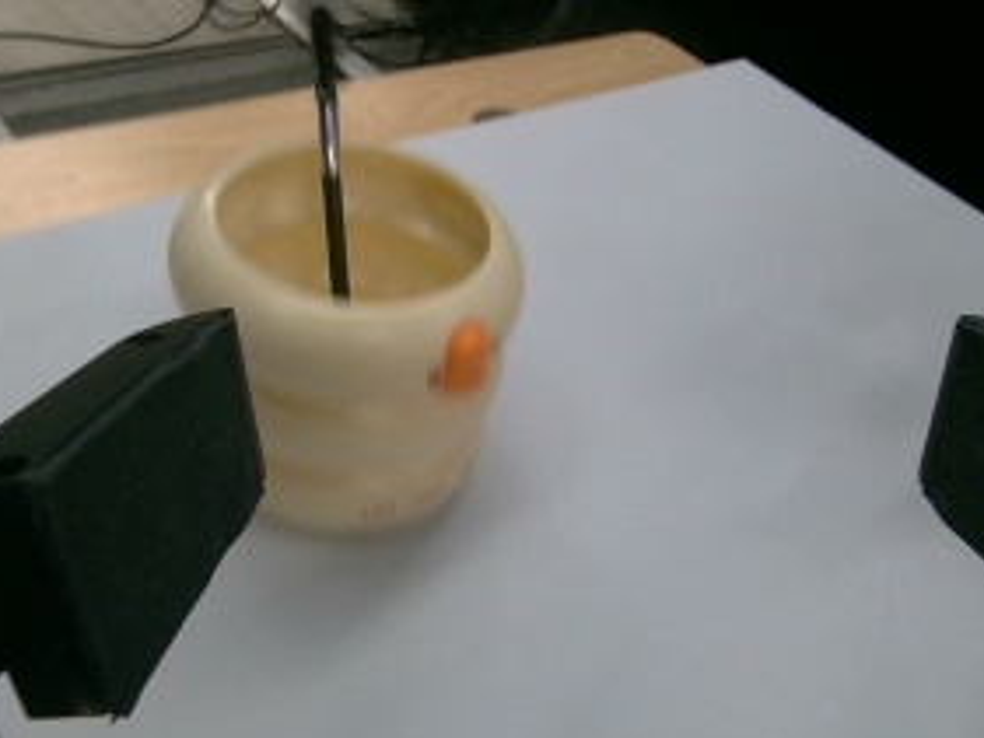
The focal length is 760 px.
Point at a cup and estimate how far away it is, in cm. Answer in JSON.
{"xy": [351, 375], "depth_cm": 20.1}
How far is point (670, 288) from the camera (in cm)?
40.6
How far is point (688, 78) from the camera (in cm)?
59.5
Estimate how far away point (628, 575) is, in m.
0.280
